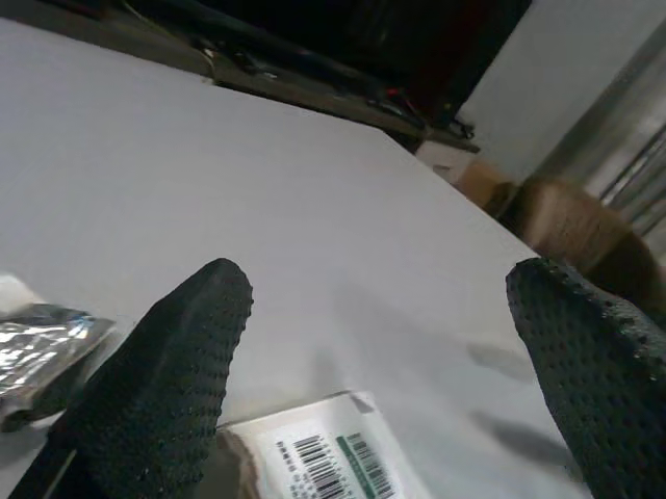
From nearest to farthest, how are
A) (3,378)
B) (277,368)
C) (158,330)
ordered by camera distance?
1. (158,330)
2. (3,378)
3. (277,368)

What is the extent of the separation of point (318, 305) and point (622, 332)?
221 millimetres

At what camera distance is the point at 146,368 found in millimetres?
61

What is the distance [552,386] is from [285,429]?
0.356ft

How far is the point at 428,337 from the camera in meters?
0.312

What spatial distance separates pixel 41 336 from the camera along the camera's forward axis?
0.153 meters

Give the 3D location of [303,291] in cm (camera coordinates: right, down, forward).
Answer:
(-2.3, 2.7, 28.3)

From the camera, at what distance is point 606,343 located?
69 millimetres

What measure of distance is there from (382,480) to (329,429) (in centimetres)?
2.8

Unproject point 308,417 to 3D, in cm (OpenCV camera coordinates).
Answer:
(-1.2, 6.8, 17.2)

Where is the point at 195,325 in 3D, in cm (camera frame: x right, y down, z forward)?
(-2.5, 1.3, 7.3)

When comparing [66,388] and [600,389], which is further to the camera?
[66,388]

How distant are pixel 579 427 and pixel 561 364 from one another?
11 millimetres

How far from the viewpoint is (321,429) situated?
17.0 cm

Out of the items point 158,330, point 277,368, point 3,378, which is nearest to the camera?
point 158,330

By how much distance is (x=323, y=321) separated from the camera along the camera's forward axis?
0.267 meters

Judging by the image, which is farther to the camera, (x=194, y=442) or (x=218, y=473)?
(x=218, y=473)

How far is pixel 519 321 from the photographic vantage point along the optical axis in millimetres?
95

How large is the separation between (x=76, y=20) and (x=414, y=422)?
953 mm

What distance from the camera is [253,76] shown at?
1107 mm

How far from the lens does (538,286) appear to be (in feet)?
0.289

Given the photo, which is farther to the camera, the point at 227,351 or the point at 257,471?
the point at 257,471
